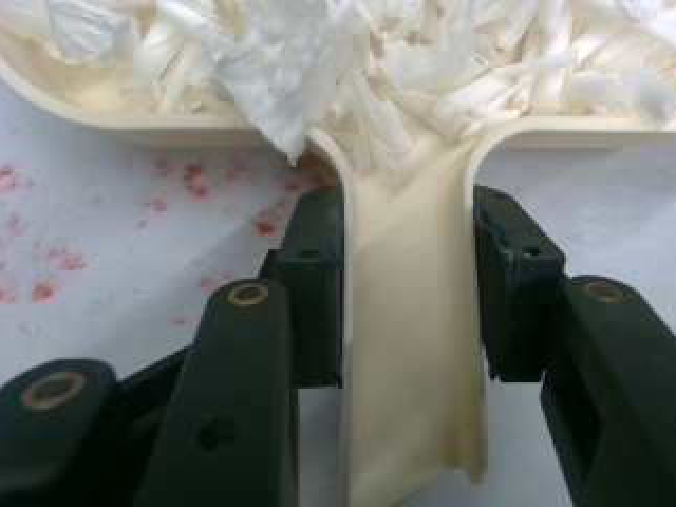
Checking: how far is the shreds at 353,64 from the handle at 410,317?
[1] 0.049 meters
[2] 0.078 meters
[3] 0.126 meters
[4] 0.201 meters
1
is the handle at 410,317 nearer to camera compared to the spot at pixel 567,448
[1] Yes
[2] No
2
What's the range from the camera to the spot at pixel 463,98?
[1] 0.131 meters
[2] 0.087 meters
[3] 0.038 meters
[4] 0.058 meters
2
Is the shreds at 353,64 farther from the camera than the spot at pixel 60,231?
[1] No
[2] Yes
1
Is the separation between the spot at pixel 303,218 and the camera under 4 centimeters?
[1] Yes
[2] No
2
